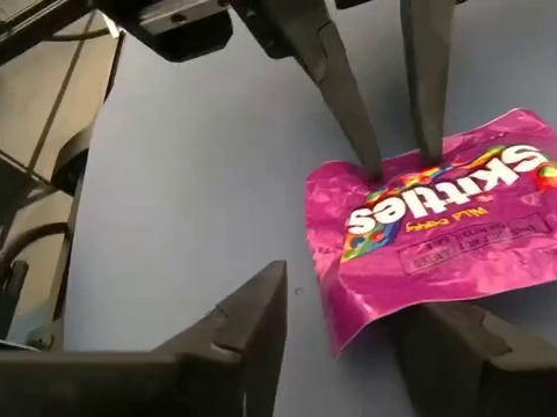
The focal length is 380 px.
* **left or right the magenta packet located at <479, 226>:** Right
